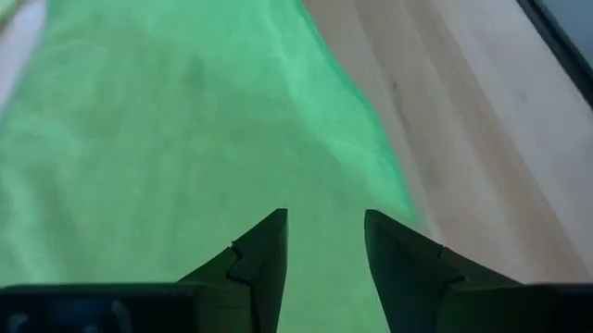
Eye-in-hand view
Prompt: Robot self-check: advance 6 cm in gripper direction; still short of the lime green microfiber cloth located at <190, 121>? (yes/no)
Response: Yes

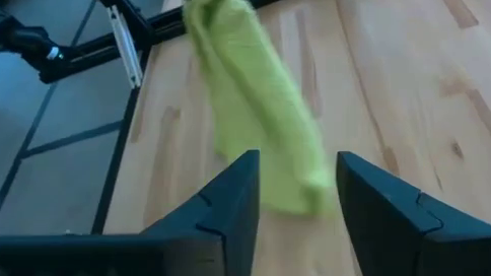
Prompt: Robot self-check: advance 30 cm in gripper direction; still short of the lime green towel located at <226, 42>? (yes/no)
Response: No

